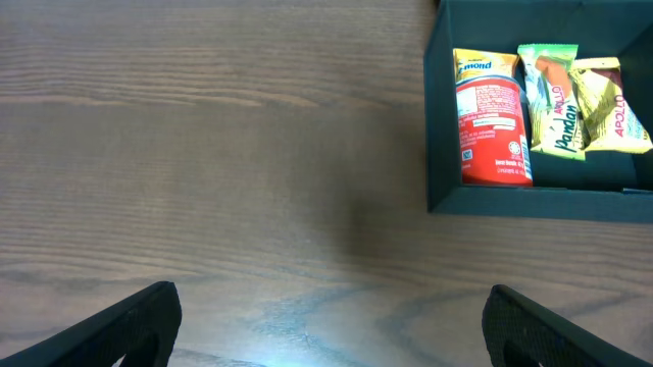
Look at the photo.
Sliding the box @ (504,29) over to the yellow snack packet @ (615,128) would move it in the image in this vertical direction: down.
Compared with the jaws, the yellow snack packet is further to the right in the image.
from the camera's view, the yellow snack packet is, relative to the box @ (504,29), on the right.
